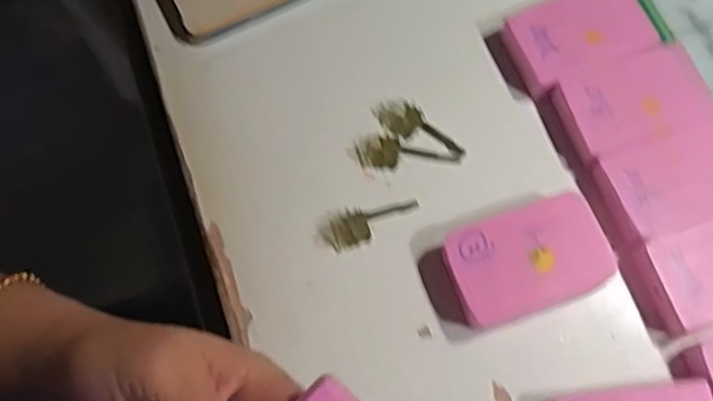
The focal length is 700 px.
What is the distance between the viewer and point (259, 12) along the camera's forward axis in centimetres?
38.9

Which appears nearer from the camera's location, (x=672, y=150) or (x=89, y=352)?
(x=89, y=352)

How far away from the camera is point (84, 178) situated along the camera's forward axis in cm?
118.8

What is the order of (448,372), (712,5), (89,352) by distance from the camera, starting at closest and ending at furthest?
1. (89,352)
2. (448,372)
3. (712,5)

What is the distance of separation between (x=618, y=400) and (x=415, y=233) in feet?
0.386

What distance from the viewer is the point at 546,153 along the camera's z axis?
360 millimetres

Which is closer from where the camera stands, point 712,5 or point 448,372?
point 448,372

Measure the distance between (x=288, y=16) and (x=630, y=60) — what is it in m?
0.185

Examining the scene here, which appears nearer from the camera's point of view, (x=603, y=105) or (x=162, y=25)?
(x=603, y=105)

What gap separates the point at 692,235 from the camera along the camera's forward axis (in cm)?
32.4

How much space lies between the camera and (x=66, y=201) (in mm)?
1215

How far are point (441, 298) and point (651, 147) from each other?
0.126 meters

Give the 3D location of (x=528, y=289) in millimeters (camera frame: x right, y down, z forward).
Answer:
(78, 40, 318)

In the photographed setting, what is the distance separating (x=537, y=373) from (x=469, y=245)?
6.6 cm

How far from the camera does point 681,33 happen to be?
367mm

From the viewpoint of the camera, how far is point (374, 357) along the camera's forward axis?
334 mm

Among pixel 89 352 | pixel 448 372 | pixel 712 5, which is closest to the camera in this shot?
pixel 89 352

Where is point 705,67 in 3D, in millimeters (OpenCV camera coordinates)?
(182, -69, 359)

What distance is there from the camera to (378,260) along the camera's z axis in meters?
0.343

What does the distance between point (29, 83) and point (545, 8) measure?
1.163 m

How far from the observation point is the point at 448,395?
1.060 ft

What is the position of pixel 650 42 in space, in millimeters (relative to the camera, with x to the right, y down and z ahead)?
(153, -82, 358)

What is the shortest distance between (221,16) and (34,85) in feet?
3.444
